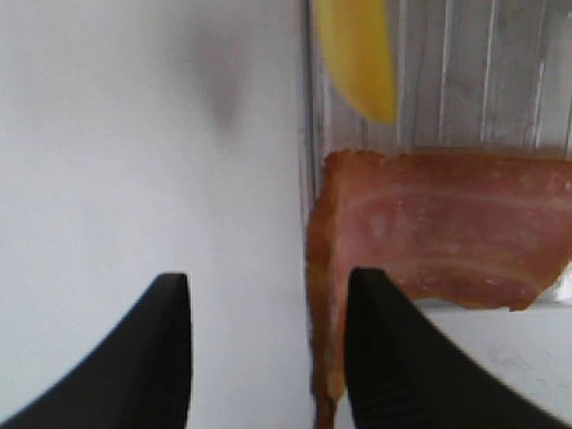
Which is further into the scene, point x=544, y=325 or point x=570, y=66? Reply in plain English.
Looking at point x=544, y=325 and point x=570, y=66, the one further back is point x=544, y=325.
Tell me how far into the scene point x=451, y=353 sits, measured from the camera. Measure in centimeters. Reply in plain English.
The camera is separated from point x=451, y=353 by 9.1 centimeters.
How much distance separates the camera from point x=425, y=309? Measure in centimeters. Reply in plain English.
The estimated depth of point x=425, y=309 from the camera is 20.0 centimeters.
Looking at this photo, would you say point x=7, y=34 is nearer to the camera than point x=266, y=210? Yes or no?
yes
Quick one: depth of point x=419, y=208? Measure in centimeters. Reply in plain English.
From the lens, point x=419, y=208 is about 17.5 centimeters away.
